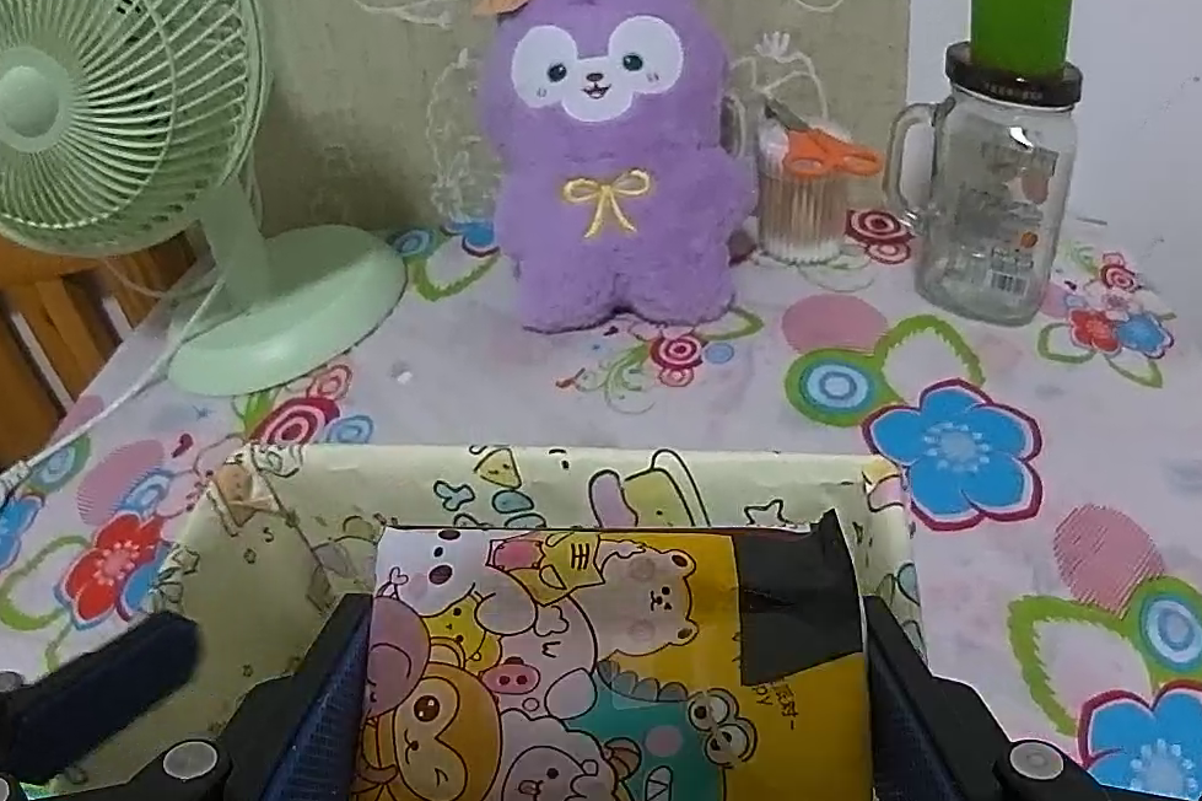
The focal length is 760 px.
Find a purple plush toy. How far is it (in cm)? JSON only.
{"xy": [621, 200], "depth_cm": 36.9}
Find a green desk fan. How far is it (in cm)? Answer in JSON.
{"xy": [82, 22], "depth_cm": 22.7}
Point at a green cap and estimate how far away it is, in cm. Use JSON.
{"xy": [1018, 6], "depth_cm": 27.7}
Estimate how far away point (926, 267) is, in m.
0.388
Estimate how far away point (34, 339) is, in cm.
61.1
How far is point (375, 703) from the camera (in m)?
0.097
